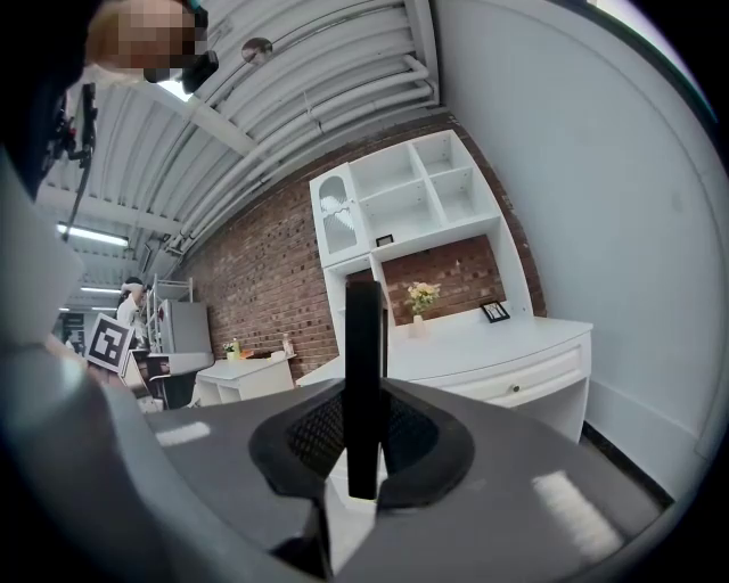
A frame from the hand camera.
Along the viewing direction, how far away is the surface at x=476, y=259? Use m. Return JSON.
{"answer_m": 0.974}
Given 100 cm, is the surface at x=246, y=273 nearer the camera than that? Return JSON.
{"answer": false}
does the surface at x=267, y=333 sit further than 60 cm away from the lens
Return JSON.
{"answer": true}
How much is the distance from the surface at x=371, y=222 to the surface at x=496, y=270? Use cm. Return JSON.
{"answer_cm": 87.2}
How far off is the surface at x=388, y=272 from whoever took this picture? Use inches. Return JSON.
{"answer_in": 45.0}
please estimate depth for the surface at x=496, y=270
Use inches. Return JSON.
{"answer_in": 36.7}
